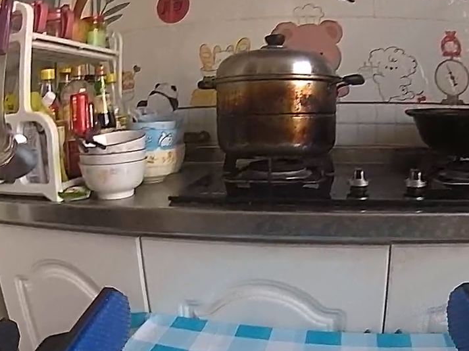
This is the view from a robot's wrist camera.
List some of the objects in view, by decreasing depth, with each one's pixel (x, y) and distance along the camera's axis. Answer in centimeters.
1. glass sauce bottle: [121, 114]; 95.5 cm
2. glass sauce bottle: [104, 119]; 87.2 cm
3. white bowl: [161, 163]; 81.5 cm
4. glass sauce bottle: [79, 91]; 77.4 cm
5. glass sauce bottle: [64, 79]; 76.8 cm
6. large steel steamer pot: [273, 100]; 73.6 cm
7. white bowl: [118, 141]; 70.7 cm
8. white bowl: [119, 181]; 65.9 cm
9. glass sauce bottle: [51, 104]; 65.1 cm
10. white bowl: [94, 158]; 63.4 cm

